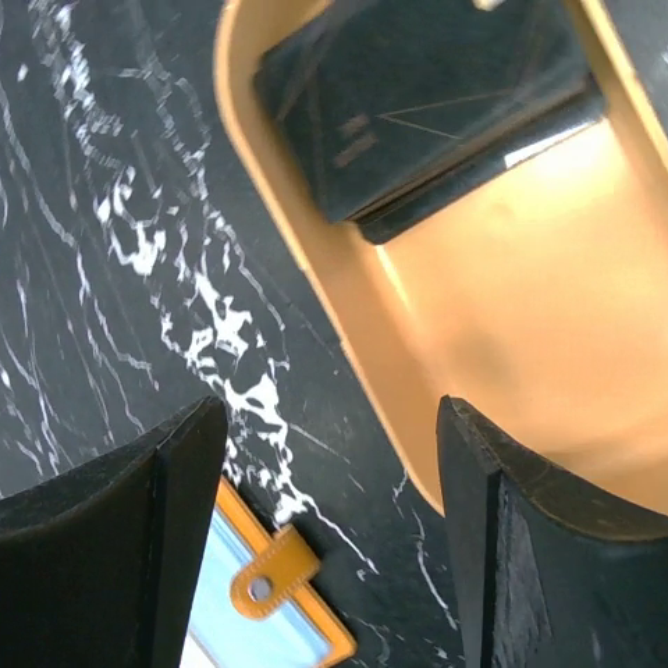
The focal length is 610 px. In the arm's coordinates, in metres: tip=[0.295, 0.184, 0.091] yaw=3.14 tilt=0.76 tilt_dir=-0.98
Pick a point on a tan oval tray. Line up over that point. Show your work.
Tan oval tray: at (551, 305)
Where the gripper would land: (428, 344)
Gap right in the picture ≈ 0.039 m
Gap up in the picture ≈ 0.016 m
Picture right, in the arm's axes = (cos(yaw), sin(yaw)) = (cos(3.14), sin(3.14)) = (-1.000, 0.002)
Picture up, in the arm's axes = (-sin(yaw), cos(yaw)) = (-0.002, -1.000)
Move = gap right × picture right + gap up × picture up = 0.039 × (-1.000, 0.002) + 0.016 × (-0.002, -1.000) = (-0.039, -0.016) m
New position = tip + move = (0.295, 0.184) + (-0.039, -0.016) = (0.256, 0.168) m
Distance to move = √((-0.039)² + (-0.016)²) = 0.042 m
Lined up to begin with (within 0.02 m)? 0.042 ≥ 0.02, so no
